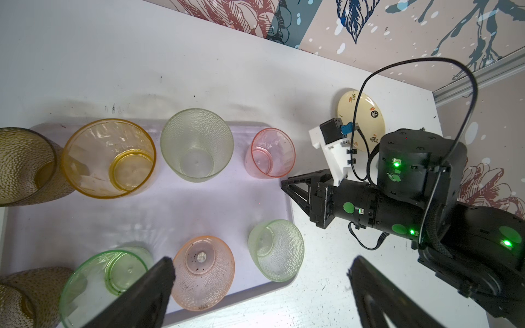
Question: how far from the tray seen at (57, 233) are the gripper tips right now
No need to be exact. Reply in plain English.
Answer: The Euclidean distance from the gripper fingertips to the tray is 0.30 meters.

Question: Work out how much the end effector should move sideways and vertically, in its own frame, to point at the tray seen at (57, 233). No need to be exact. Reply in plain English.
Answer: The in-plane displacement from the gripper axis to the tray seen at (57, 233) amounts to 0.26 meters left and 0.10 meters down.

